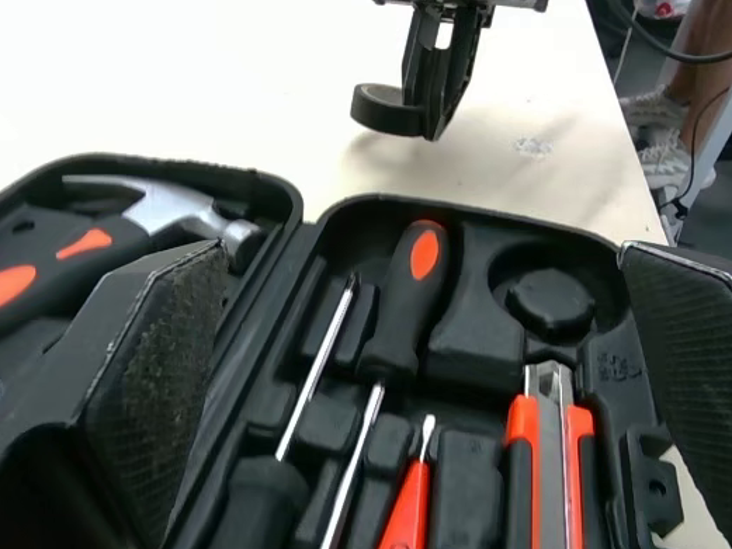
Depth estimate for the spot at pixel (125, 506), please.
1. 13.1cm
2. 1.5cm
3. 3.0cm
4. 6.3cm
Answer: 4. 6.3cm
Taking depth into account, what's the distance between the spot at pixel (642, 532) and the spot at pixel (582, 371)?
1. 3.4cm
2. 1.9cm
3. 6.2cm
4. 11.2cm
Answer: 3. 6.2cm
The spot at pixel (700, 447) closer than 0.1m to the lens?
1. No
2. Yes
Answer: 2. Yes
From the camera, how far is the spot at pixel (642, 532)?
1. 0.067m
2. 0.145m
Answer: 2. 0.145m
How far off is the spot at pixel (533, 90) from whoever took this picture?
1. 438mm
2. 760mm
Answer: 1. 438mm
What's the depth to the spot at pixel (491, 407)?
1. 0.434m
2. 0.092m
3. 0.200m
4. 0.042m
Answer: 3. 0.200m
